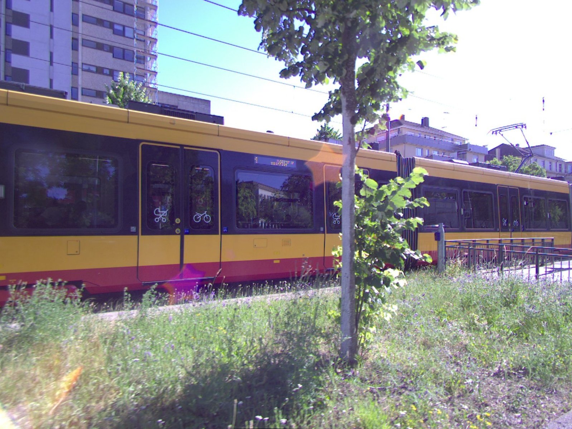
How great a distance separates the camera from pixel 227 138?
7.02 meters

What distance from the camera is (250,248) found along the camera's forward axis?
7.16 meters

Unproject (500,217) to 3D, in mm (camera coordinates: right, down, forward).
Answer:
(7707, 105, 12999)

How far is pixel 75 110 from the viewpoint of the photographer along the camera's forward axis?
553 cm

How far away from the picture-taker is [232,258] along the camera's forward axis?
692 cm

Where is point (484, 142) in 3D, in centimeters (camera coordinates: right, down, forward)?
(3571, -1239, 6505)

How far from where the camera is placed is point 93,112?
18.6 feet

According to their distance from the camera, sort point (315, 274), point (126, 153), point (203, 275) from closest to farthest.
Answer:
point (126, 153) < point (203, 275) < point (315, 274)

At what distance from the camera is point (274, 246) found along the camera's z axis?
7441mm

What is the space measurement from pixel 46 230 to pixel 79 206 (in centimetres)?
58

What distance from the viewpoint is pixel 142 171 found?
7617 mm

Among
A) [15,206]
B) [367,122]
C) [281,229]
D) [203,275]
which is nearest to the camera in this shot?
[367,122]

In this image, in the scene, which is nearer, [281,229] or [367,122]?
[367,122]

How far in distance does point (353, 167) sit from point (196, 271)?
161 inches

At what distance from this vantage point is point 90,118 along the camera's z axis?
5.64 m

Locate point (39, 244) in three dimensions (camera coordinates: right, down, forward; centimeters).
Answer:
(-371, 43, 515)

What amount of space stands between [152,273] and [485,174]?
11411mm

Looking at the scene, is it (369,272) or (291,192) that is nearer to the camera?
(369,272)

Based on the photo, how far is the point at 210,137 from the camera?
6.79 metres

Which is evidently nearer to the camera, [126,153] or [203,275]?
[126,153]

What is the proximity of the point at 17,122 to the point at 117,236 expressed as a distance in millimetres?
2147

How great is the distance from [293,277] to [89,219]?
15.9 ft

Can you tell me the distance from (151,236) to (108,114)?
2090 mm
